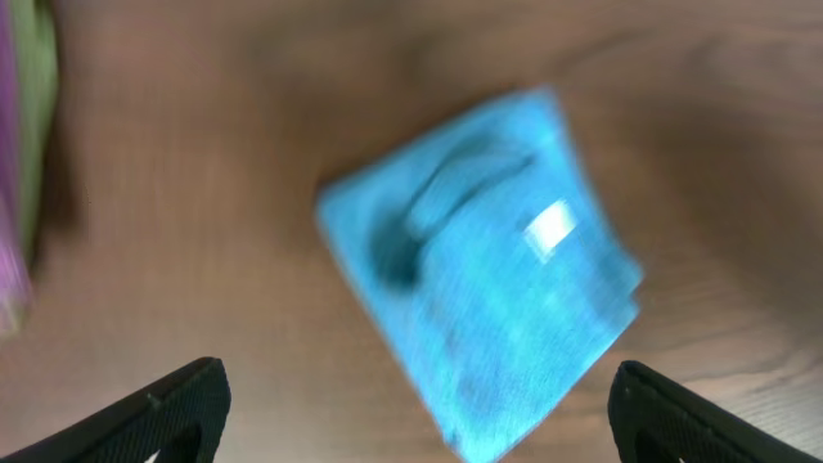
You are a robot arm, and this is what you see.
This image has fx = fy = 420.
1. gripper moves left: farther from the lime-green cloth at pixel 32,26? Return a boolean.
false
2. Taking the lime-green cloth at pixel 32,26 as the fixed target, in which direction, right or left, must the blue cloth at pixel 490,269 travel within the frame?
left
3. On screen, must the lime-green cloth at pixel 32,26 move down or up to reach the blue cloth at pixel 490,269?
down
